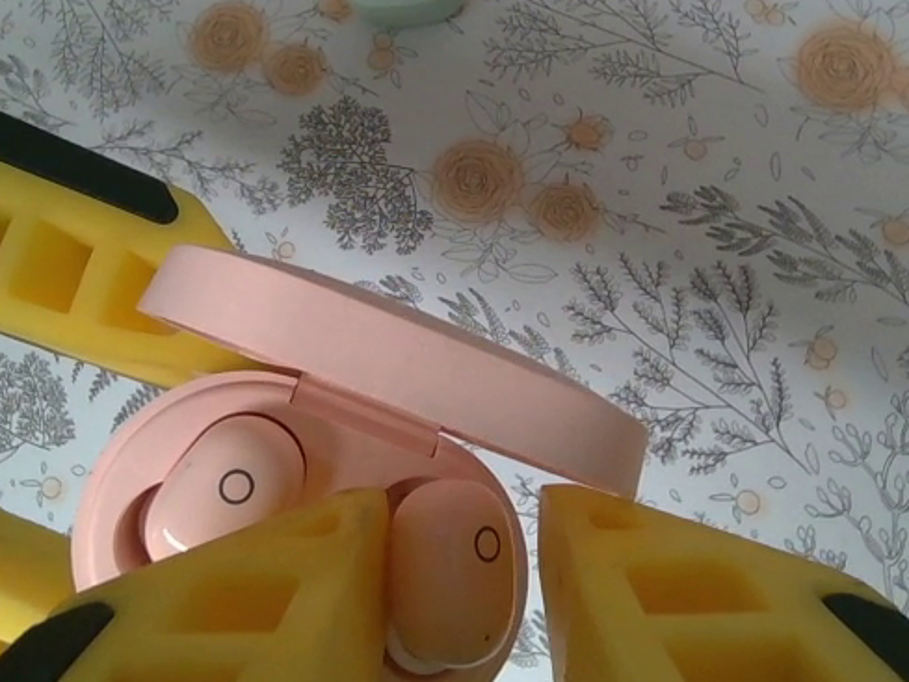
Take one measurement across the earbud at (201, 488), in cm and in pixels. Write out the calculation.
Actual size ≈ 2.0 cm
Endpoints: (144, 515), (298, 444)
Size in pixels = √((298 - 144)² + (515 - 444)²) = 170 px
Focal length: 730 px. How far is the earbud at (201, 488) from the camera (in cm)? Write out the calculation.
Distance from the camera = focal length · actual size / size in pixels = 730 · 2.0 / 170 = 8.6 cm
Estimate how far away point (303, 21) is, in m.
0.359
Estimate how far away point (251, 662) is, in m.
0.057
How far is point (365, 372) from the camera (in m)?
0.065
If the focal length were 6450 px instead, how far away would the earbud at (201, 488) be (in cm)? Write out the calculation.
Distance from the camera = focal length · actual size / size in pixels = 6450 · 2.0 / 170 = 75.9 cm
